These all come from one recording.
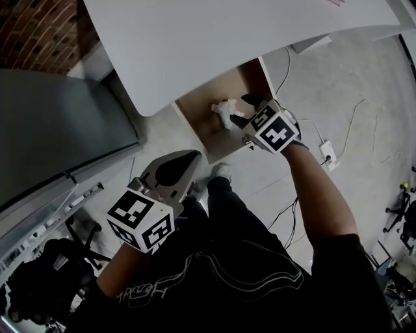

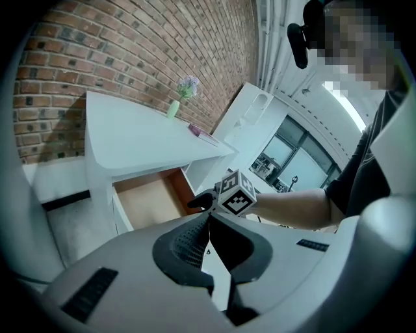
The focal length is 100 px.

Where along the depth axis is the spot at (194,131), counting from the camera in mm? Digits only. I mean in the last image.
650

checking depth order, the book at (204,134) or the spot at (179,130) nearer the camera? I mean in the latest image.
spot at (179,130)

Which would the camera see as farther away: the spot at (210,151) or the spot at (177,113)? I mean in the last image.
spot at (177,113)

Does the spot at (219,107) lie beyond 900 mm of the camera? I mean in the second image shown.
Yes

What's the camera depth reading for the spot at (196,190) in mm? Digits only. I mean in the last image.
1118

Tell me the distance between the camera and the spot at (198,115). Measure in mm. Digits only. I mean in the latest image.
1256

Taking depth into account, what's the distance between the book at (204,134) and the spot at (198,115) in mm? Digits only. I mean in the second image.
800

